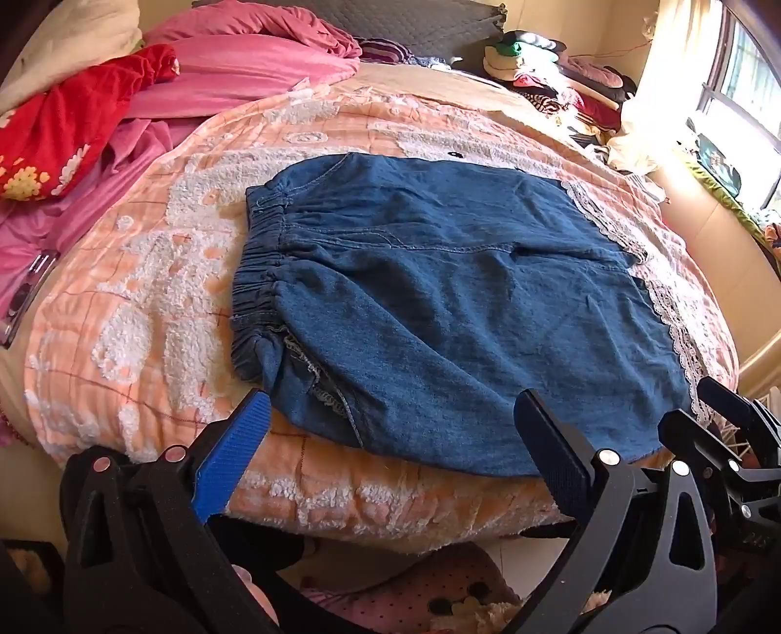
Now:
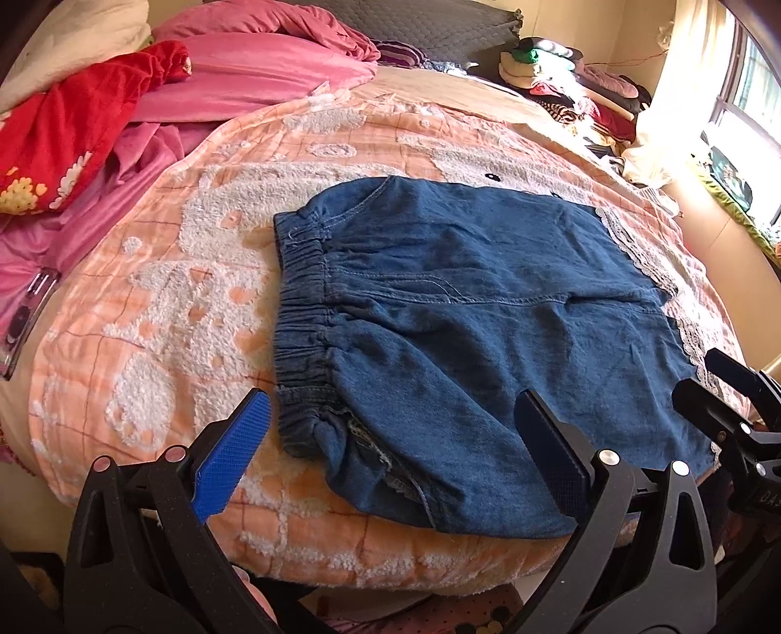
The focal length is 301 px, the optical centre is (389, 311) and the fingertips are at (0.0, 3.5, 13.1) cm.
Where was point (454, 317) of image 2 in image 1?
[390, 257]
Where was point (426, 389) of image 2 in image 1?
[355, 310]
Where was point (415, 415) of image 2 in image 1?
[343, 332]
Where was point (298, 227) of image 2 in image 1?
[265, 197]
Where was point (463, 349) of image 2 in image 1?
[398, 284]
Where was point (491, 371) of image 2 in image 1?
[423, 303]
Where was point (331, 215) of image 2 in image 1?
[294, 186]
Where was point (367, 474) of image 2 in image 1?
[298, 384]
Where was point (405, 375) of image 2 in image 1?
[338, 300]
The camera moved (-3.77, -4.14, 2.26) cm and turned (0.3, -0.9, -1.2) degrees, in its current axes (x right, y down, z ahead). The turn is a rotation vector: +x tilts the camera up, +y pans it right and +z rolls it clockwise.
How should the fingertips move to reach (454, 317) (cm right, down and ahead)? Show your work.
In image 1: (390, 257)
Lens distortion: small
Corrected for the turn = (390, 257) rotated by (-0.3, 0.9, 1.2) degrees = (396, 259)
Shift in x = 396 - 454 = -58 px
Pixels from centre = 396 - 389 = 7 px
Depth = (focal length * move right - pixels from centre * move ahead) / shift = (301 * (-3.77) - 7 * 2.26) / (-58) = (-1134.77 - 15.82) / (-58) = -1150.59 / (-58) = 19.8 cm
Right of the camera = (x - centre x) * depth / focal length = (454 - 389) * 19.8 / 301 = 4.3 cm
Down from the camera = (y - centre y) * depth / focal length = (317 - 311) * 19.8 / 301 = 0.4 cm
From the fingertips = (right, down, depth) - fingertips = (4.3, 0.4, 19.8) - (0.0, 3.5, 13.1) = (4.3, -3.1, 6.7) cm
Between the fingers? no
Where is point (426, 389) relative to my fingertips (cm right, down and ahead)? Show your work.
In image 1: (355, 310)
Lens distortion: small
Corrected for the turn = (355, 310) rotated by (-0.3, 0.9, 1.2) degrees = (360, 311)
Shift in y = 311 - 389 = -78 px
Pixels from centre = 311 - 311 = 0 px
Depth = (focal length * move down - pixels from centre * move ahead) / shift = (301 * (-4.14) - 0 * 2.26) / (-78) = (-1246.14 - 0) / (-78) = -1246.14 / (-78) = 16.0 cm
Right of the camera: about 2.0 cm
Down from the camera: about 4.3 cm
From the fingertips = (right, down, depth) - fingertips = (2.0, 4.3, 16.0) - (0.0, 3.5, 13.1) = (2.0, 0.8, 2.9) cm
Between the fingers? no
